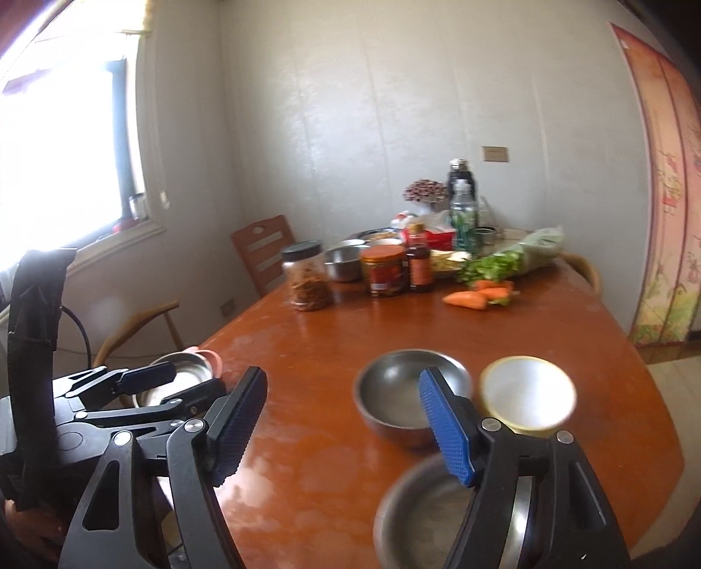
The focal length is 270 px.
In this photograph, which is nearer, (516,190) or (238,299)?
(516,190)

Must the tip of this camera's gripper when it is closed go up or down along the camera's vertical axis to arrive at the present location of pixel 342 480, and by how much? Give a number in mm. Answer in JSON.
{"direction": "down", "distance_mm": 144}

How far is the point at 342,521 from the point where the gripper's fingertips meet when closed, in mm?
173

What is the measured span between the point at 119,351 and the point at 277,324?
2.610ft

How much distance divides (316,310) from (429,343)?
26.7cm

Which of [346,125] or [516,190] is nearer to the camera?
[516,190]

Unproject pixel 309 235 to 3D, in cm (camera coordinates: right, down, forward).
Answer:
(-20.6, -35.4, 147.5)

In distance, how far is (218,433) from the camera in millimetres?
75

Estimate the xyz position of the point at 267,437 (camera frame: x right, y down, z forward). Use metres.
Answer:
(-0.095, 0.169, 0.288)

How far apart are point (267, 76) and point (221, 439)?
1700mm

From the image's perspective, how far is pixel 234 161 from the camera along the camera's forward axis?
1.362m

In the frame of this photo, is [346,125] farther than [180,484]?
Yes

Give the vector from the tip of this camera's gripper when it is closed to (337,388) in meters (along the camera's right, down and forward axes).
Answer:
(-0.013, 0.086, 0.227)

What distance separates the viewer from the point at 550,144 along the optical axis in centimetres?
81.9

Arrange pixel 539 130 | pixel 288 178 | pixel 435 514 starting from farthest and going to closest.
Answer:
pixel 288 178, pixel 539 130, pixel 435 514

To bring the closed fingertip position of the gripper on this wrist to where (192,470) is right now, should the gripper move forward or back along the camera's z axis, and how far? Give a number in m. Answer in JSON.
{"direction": "back", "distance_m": 0.074}

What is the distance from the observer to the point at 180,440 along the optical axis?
6.5 cm

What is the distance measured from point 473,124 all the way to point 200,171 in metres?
1.348

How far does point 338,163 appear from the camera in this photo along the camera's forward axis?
1236 millimetres

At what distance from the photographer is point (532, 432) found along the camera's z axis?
18.0 centimetres

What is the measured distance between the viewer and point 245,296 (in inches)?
60.80

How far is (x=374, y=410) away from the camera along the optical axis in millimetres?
263

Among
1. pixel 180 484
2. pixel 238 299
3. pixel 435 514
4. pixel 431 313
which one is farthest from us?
pixel 238 299

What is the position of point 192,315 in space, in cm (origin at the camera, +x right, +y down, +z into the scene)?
(-75.3, 8.2, 118.0)

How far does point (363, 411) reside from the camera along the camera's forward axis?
233mm

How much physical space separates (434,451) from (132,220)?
4.134 feet

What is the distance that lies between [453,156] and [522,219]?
1.429 feet
